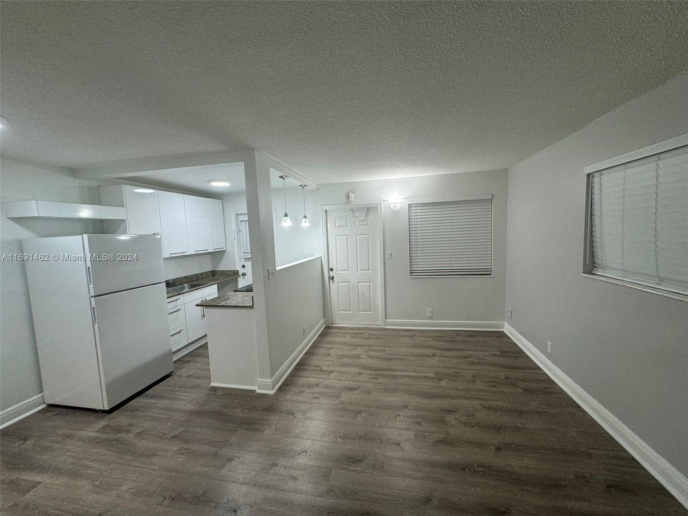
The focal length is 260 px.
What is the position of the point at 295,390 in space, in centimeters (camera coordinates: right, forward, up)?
(-52, 277, -140)

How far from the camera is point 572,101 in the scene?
1778 millimetres

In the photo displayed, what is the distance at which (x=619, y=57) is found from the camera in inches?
52.3

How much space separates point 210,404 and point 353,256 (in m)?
2.83

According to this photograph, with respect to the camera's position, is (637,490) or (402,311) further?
(402,311)

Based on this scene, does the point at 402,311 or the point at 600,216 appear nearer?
the point at 600,216

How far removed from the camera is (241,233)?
16.2 feet

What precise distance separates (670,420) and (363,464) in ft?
6.33

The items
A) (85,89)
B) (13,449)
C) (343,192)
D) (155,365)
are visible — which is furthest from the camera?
(343,192)

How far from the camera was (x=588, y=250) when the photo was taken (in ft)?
7.62

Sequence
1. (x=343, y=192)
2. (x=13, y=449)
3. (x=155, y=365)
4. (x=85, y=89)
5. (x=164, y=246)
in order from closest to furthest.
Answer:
(x=85, y=89)
(x=13, y=449)
(x=155, y=365)
(x=164, y=246)
(x=343, y=192)

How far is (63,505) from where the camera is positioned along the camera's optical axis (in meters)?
1.64

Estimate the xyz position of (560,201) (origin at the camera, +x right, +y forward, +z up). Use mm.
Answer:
(2188, 2643, 575)

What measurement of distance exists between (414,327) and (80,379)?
13.5 feet

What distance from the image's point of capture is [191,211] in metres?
4.09

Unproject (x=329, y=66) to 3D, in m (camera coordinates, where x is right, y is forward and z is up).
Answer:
(-0.07, 1.31, 0.96)

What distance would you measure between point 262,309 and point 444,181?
3.20 meters

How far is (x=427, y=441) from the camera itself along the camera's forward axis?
2018 mm

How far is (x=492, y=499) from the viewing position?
1.57m

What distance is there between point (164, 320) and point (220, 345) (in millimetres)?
801

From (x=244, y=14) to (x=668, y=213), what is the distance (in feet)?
8.48

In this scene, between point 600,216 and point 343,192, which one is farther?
point 343,192

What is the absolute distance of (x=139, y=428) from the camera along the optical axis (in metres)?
2.29
